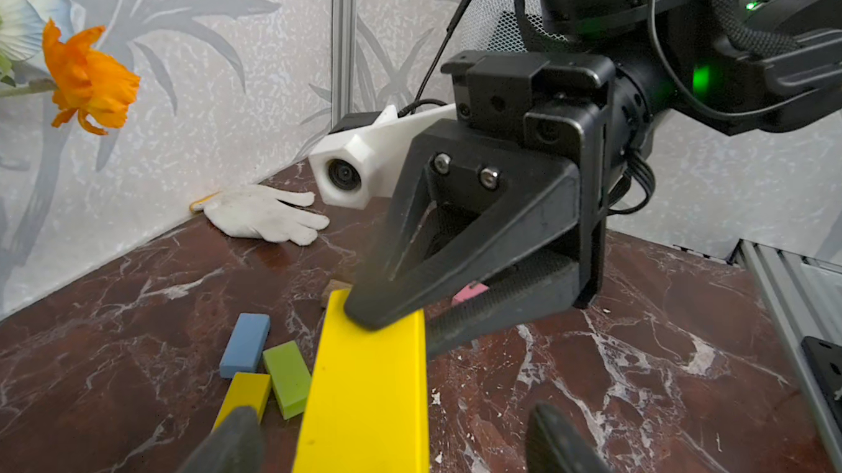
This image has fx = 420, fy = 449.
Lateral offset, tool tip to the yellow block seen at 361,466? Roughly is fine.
left: 7 mm
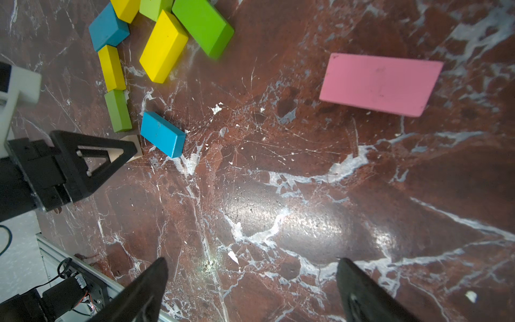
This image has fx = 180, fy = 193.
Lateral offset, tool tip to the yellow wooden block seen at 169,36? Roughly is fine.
left: 85 mm
